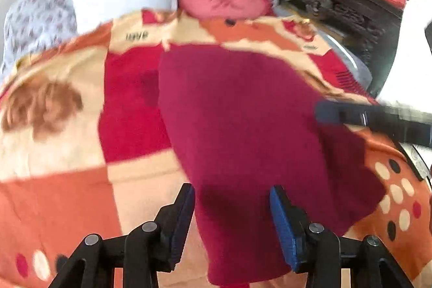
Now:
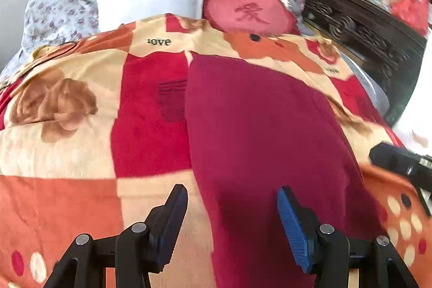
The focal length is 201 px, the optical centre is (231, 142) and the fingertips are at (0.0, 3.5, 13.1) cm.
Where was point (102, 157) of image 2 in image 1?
[92, 148]
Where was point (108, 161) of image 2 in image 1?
[97, 150]
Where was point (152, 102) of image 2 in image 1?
[135, 92]
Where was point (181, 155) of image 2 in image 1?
[165, 136]
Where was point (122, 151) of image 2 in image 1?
[110, 139]
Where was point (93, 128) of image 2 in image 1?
[81, 122]
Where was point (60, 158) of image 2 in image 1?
[52, 155]
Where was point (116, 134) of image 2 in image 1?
[103, 125]
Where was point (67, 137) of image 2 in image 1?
[57, 134]
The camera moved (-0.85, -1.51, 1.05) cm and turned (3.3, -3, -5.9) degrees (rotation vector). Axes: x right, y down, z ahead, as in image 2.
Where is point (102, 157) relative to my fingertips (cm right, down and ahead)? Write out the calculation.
Match in image 1: (92, 148)
Lens distortion: too large to triangulate
Depth ~ 18.8 cm
Right of the camera ~ -14.1 cm
Down from the camera ~ 1.7 cm
Offset = (right, down, depth) - fingertips = (-14.1, 1.7, 18.8) - (0.0, 3.5, 13.1) = (-14.1, -1.8, 5.7) cm
Would the fingertips close on that exact spot? no
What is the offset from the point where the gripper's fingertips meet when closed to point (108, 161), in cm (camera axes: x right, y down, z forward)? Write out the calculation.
Match in image 1: (97, 150)
Lens distortion: too large to triangulate
Depth ~ 18.8 cm
Right of the camera ~ -13.4 cm
Down from the camera ~ 2.0 cm
Offset = (right, down, depth) - fingertips = (-13.4, 2.0, 18.8) - (0.0, 3.5, 13.1) = (-13.4, -1.5, 5.7) cm
Would the fingertips close on that exact spot? no
